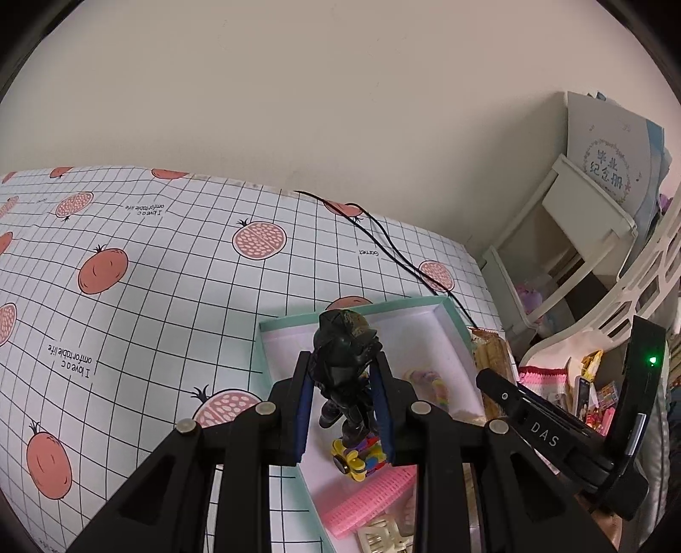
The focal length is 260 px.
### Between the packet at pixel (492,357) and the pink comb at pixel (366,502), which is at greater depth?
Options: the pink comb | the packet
the packet

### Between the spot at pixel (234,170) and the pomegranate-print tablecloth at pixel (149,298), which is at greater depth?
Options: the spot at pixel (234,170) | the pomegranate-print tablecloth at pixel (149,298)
the spot at pixel (234,170)

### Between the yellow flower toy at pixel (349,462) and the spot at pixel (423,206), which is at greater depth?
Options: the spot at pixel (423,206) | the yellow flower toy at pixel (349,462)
the spot at pixel (423,206)

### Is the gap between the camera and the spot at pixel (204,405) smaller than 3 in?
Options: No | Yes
No

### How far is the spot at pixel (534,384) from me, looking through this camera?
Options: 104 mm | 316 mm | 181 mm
316 mm

